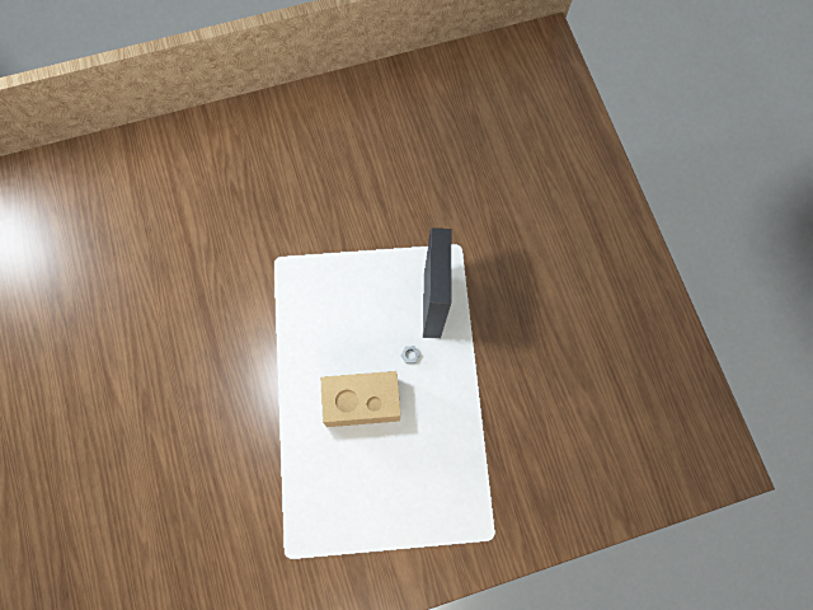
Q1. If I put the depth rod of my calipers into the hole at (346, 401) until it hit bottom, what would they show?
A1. ~8 mm

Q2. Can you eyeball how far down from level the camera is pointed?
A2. ~74 deg

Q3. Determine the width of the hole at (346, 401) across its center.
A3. ~33 mm

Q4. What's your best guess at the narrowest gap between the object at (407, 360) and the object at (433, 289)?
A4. ~20 mm

